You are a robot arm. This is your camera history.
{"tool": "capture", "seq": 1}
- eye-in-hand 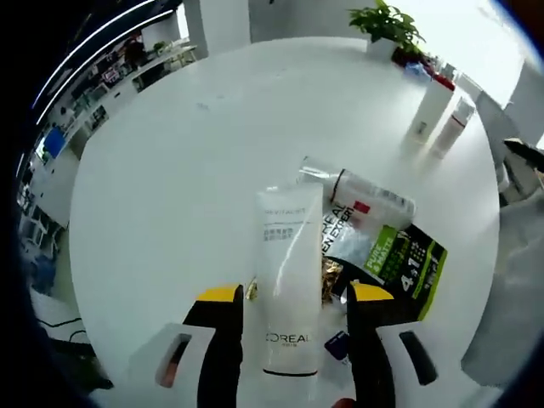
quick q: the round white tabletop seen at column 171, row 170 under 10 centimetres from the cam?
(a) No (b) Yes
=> a
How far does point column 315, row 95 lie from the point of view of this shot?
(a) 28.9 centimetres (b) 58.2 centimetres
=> a
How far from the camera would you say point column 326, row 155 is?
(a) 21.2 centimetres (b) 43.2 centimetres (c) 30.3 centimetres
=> a
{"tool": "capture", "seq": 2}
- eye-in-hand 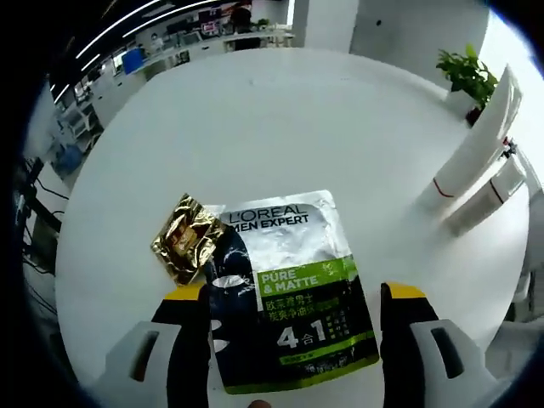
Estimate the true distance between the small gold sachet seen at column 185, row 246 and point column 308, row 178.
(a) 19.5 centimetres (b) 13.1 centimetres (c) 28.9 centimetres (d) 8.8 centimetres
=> b
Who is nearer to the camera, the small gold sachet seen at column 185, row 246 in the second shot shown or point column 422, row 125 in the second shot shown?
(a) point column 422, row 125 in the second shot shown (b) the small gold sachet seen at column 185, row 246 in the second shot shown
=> b
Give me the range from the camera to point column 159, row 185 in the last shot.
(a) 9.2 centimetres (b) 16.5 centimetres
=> b
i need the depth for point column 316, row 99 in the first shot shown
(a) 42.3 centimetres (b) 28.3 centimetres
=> b
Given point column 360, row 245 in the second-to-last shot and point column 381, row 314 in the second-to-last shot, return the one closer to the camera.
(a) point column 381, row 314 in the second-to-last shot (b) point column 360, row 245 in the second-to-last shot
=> a
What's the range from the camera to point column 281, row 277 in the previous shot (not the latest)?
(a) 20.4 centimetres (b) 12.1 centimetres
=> b
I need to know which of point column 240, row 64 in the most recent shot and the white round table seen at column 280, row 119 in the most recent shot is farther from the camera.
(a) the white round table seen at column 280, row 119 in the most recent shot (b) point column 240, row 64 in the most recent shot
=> b
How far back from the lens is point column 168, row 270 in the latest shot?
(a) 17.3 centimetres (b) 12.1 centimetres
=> b
